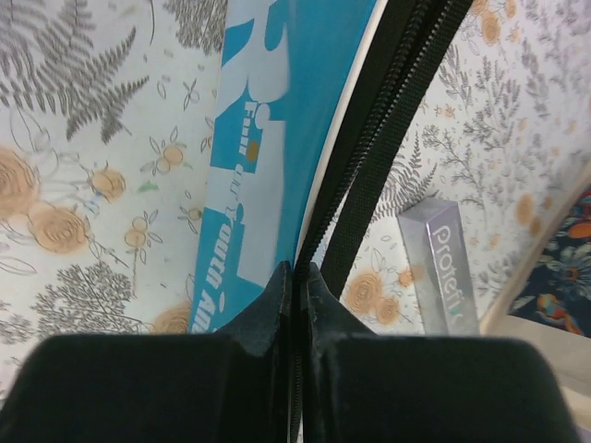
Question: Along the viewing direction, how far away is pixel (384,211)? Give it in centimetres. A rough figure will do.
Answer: 34 centimetres

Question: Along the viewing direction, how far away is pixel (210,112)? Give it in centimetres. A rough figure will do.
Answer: 25 centimetres

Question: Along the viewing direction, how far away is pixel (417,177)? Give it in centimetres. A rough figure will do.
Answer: 36 centimetres

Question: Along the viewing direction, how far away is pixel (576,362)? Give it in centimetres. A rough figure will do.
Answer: 37 centimetres

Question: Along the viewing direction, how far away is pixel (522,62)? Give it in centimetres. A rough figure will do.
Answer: 40 centimetres

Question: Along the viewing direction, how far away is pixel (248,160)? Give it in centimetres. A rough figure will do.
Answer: 19 centimetres

